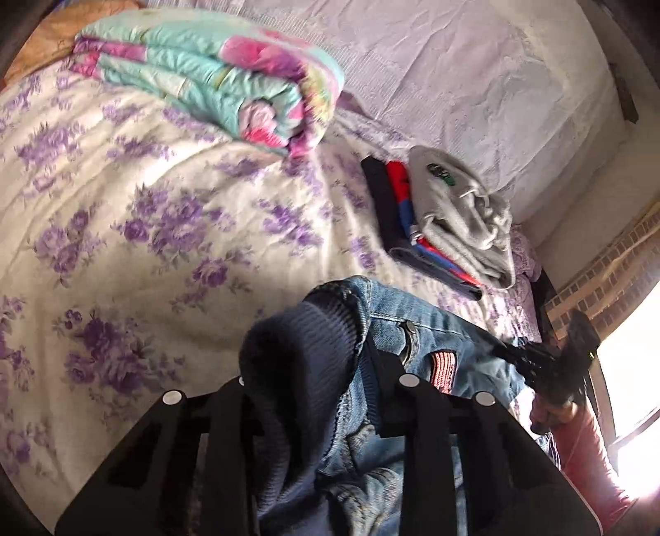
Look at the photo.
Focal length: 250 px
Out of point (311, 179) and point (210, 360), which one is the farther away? point (311, 179)
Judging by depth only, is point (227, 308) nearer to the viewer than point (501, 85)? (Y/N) Y
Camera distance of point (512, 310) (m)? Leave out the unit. 0.609
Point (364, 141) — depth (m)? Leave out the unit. 0.531
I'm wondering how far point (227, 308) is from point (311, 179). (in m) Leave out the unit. 0.183
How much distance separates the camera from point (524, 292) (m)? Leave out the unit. 0.739
